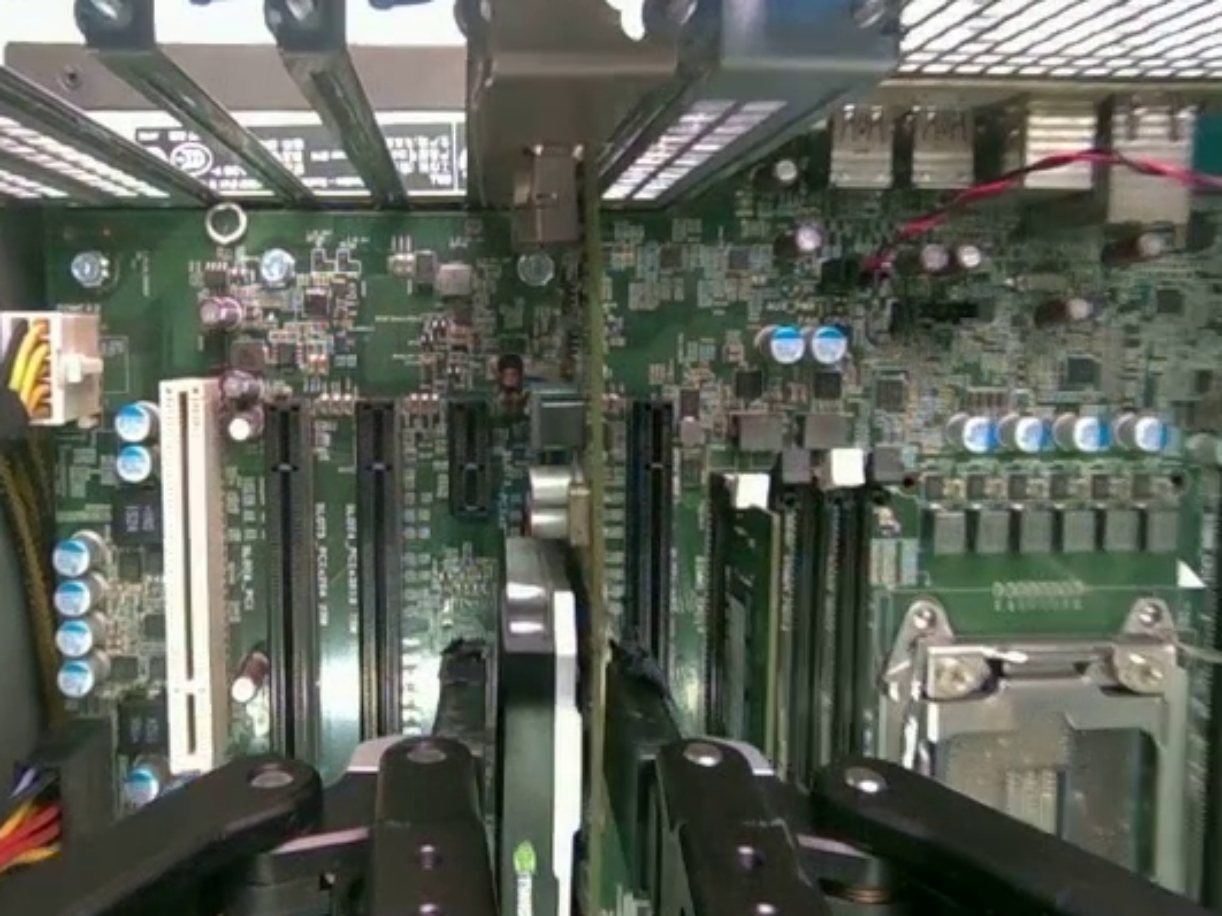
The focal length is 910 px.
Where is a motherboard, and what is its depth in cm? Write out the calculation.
Location: (905, 495)
Edge pixels: (59, 443), (1213, 533)
Size in the image = √((1213 − 59)² + (533 − 443)²) = 1158 px
True size ≈ 27.3 cm
Distance from the camera = focal length × true size / size in the image = 910 × 27.3 / 1158 = 21.5 cm
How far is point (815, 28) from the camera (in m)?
0.098
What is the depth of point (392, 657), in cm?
21.1
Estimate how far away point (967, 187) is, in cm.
18.8
